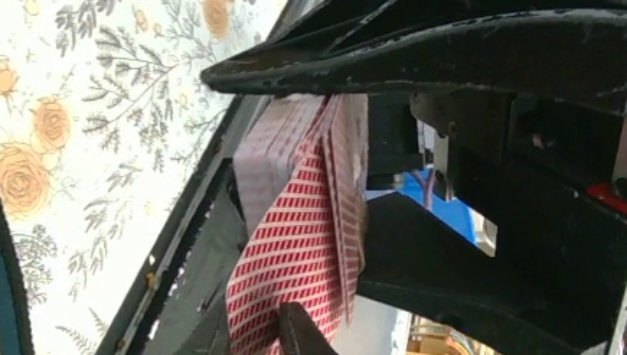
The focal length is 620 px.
**depth of the spot at column 35, row 277 relative to the spot at column 515, row 67, how much more
I need it in m.**
0.164 m

**I want to know how far the top card at column 288, row 251 is from the camera. I need it in m.**
0.151 m

**Which of the spot at column 176, row 334 and the spot at column 479, row 26 is at the greater distance from the camera?**
the spot at column 176, row 334

